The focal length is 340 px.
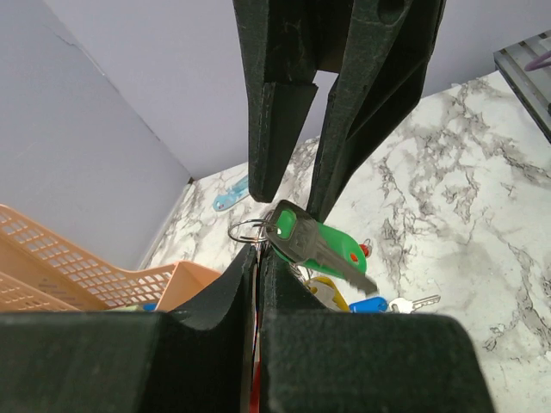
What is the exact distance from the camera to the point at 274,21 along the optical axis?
118 mm

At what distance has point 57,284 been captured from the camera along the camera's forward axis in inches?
22.14

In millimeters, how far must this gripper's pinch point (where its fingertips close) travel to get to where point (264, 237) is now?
26

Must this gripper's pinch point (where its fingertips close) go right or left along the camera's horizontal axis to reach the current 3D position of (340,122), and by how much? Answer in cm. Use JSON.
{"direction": "right", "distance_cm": 2.9}

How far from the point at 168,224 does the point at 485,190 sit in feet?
2.090

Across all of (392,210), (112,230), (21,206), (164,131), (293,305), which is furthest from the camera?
(164,131)

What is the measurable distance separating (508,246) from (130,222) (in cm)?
68.9

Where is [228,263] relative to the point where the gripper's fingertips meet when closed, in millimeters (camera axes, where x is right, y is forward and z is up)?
(-77, 417, -70)

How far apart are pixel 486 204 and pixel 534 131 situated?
141mm

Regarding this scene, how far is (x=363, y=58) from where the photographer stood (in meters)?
0.108

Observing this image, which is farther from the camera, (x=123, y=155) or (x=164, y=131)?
(x=164, y=131)

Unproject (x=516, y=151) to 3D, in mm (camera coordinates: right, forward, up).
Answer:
(309, 432, 77)

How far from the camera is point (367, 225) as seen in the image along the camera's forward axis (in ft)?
1.549

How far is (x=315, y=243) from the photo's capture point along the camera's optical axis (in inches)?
4.93

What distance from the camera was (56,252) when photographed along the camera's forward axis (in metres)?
0.518

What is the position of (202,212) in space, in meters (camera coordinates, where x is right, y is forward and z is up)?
(-0.167, 0.744, -0.002)

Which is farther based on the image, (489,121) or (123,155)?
(123,155)

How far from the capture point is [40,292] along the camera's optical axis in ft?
1.439

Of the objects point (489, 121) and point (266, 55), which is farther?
point (489, 121)

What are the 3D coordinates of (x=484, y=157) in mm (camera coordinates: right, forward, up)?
(279, 454, 73)

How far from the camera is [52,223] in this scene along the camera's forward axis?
1.959 feet

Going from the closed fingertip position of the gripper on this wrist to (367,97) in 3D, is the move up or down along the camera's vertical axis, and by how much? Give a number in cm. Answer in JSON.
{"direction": "up", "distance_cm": 6.3}

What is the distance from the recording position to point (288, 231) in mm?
123

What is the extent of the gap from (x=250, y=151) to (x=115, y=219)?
662 millimetres

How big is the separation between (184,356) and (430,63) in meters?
0.730

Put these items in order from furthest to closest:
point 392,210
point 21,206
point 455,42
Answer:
point 455,42 → point 21,206 → point 392,210

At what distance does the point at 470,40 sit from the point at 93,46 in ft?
2.486
